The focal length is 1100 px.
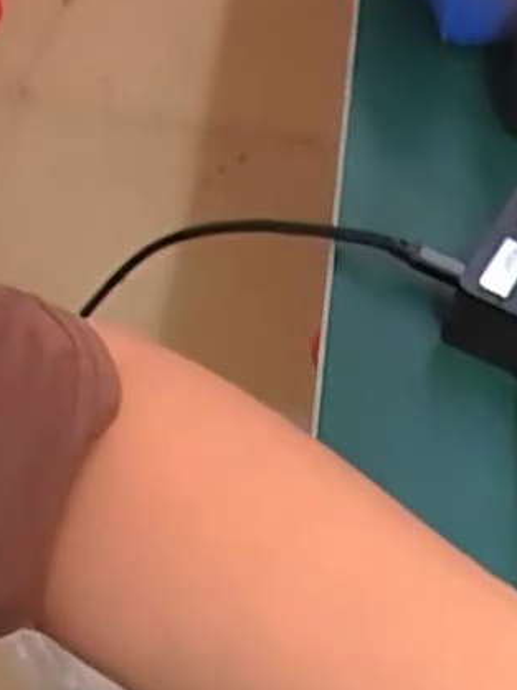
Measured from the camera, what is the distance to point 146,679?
1.000 feet

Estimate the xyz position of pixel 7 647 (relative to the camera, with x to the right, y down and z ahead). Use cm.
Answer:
(-14.8, 17.9, 65.0)

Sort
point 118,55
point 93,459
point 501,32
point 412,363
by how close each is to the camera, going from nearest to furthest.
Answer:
point 93,459, point 412,363, point 501,32, point 118,55

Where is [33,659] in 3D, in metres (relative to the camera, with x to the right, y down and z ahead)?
(-0.132, 0.185, 0.650)

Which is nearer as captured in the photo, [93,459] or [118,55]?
[93,459]

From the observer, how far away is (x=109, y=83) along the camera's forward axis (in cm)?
176.7

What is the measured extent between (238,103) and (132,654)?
5.002 feet

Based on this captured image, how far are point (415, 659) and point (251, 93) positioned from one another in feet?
5.130

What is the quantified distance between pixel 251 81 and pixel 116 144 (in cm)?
31.0

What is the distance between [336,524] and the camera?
287 millimetres

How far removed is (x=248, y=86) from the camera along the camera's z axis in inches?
69.42

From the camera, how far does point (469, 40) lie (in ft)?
1.655

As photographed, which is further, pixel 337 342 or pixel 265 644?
pixel 337 342

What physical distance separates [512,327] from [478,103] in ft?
0.485

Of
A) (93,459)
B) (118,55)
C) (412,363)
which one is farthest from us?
(118,55)

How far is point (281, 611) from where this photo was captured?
0.280m

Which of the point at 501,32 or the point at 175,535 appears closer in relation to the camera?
the point at 175,535

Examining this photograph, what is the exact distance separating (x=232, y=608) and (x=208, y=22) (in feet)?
5.163

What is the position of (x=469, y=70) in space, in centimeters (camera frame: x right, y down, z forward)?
(9.7, -12.6, 50.5)

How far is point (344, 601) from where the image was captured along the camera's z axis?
0.277 m

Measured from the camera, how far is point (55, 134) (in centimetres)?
158.7

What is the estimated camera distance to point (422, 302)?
423 mm

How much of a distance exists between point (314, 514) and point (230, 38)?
5.141 ft
